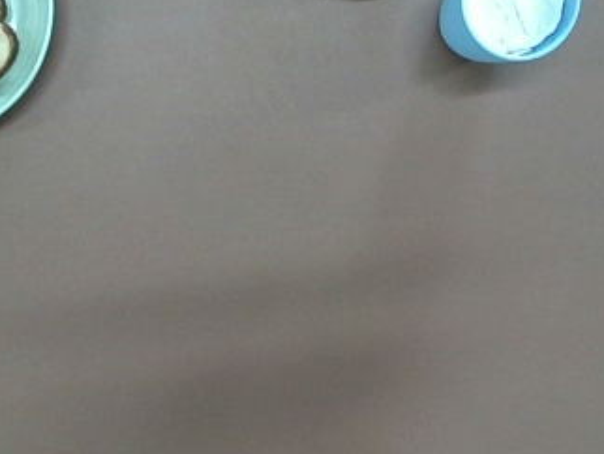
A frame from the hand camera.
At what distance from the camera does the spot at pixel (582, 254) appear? That's 0.601 meters.
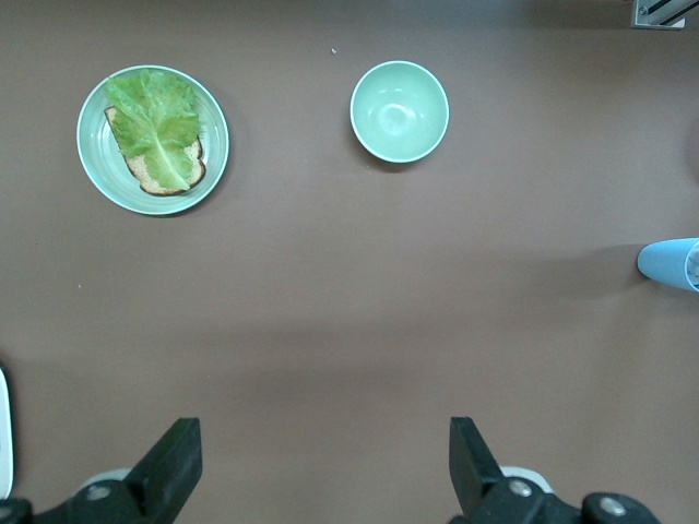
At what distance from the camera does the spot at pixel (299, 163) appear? That's 0.611 meters.
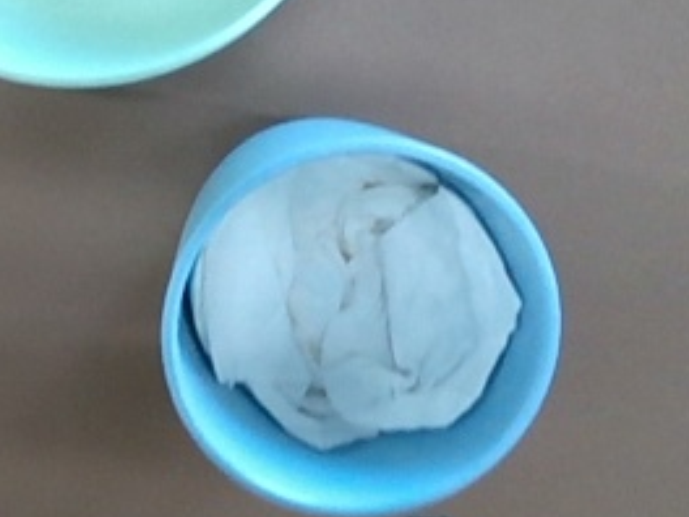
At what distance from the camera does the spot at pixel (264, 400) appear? That's 0.242 meters.
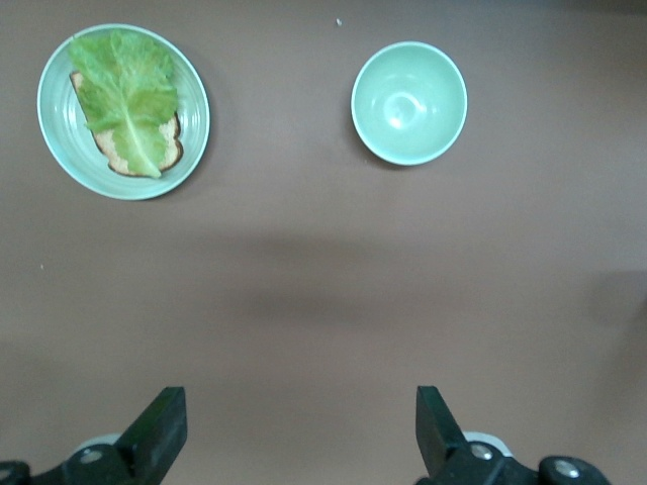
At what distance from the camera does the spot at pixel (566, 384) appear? That's 0.577 meters.
